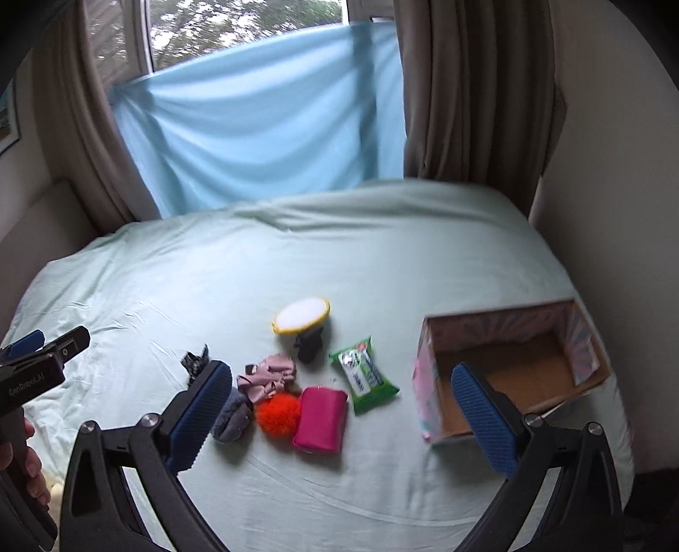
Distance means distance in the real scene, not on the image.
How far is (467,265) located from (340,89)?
2.483 ft

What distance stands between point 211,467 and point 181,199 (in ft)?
3.790

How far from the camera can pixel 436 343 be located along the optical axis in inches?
15.10

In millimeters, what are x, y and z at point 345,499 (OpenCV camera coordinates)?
(5, 286, 273)

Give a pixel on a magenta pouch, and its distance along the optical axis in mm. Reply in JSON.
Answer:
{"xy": [321, 418], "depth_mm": 335}

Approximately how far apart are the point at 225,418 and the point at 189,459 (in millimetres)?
302

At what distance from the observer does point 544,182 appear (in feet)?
2.227

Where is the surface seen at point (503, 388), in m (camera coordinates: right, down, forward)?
(0.262, 0.160, 0.343)

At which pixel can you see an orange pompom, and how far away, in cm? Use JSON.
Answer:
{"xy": [276, 414], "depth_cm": 33.3}

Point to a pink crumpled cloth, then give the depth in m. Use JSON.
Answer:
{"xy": [267, 376], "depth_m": 0.381}

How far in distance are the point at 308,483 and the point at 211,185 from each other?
1.148m

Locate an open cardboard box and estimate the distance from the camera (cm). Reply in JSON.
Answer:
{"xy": [509, 374], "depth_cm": 35.8}

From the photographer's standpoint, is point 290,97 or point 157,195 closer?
point 290,97

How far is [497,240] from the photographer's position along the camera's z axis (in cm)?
59.0

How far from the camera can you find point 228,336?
1.575 ft

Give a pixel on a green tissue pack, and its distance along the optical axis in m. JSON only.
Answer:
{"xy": [364, 376], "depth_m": 0.377}

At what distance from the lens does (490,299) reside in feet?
1.551

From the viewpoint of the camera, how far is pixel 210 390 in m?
0.090

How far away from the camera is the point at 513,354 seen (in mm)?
380

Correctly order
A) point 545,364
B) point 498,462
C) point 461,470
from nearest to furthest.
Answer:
point 498,462 < point 461,470 < point 545,364

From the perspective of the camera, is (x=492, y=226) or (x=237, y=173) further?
(x=237, y=173)

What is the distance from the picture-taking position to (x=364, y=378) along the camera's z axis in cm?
37.5

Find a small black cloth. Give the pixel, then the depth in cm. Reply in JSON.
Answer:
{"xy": [309, 345], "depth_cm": 42.9}
